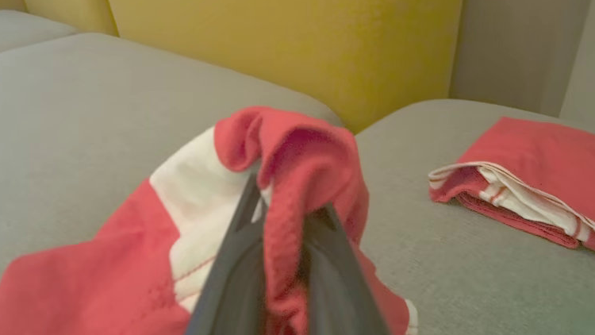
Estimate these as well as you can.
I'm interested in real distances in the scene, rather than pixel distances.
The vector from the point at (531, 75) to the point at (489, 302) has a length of 66.6 cm.
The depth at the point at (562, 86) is 79.7 cm.
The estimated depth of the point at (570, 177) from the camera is 36.9 cm.
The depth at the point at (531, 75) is 78.7 cm.
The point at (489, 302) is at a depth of 28.9 cm.
